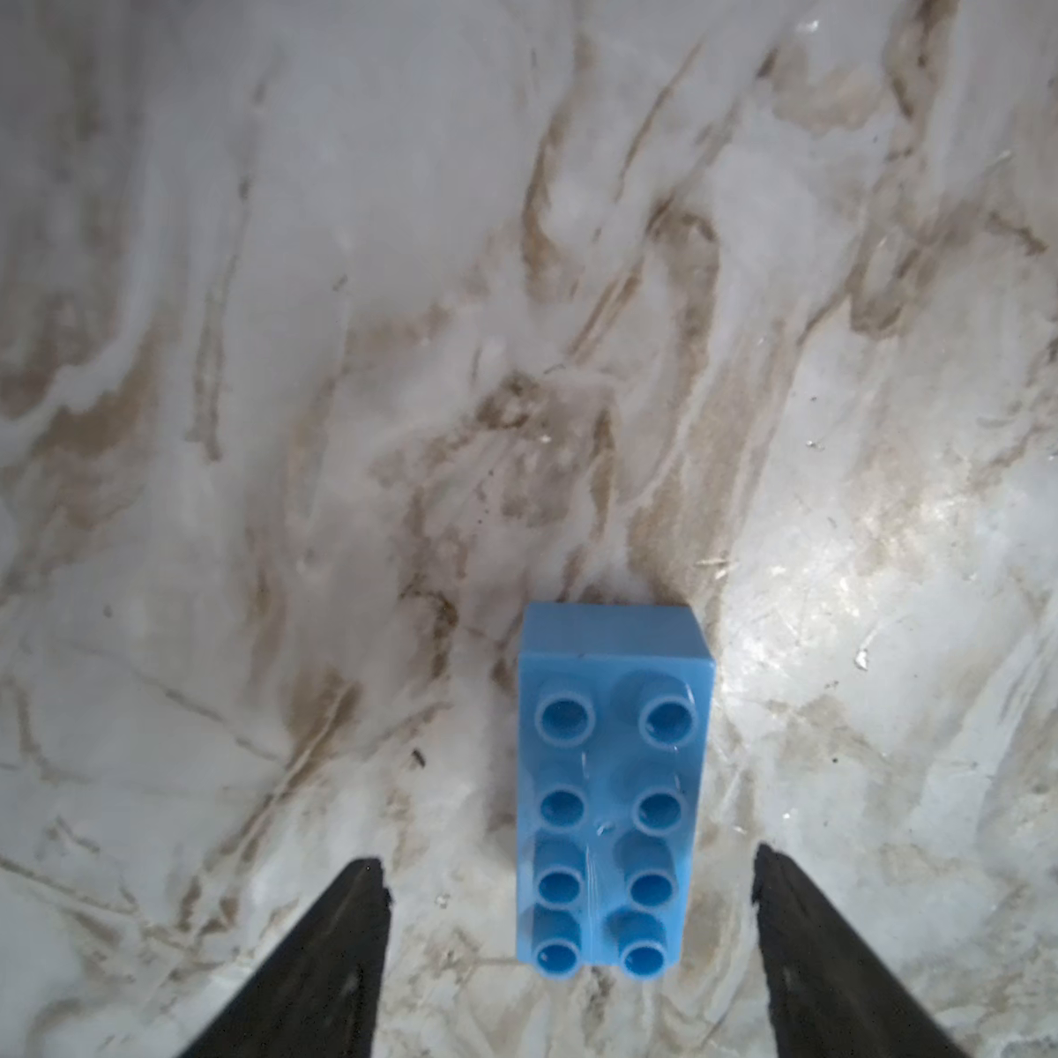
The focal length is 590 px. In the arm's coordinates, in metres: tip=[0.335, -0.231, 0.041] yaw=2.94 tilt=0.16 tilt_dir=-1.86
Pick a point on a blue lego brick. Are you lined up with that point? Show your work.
Blue lego brick: at (614, 666)
Going straight down, the gripper lands at: (571, 849)
Error right in the image ≈ 0.007 m
Error up in the image ≈ 0.032 m
Image right, in the arm's axes = (cos(yaw), sin(yaw)) = (cos(2.94), sin(2.94)) = (-0.980, 0.200)
Image up, in the arm's axes = (-sin(yaw), cos(yaw)) = (-0.200, -0.980)
Move = error right × image right + error up × image up = 0.007 × (-0.980, 0.200) + 0.032 × (-0.200, -0.980) = (-0.013, -0.030) m
Target = tip + move = (0.335, -0.231) + (-0.013, -0.030) = (0.322, -0.261) m
Length of the move = √((-0.013)² + (-0.030)²) = 0.033 m
Lined up (within 0.02 m)? 0.033 ≥ 0.02, so no
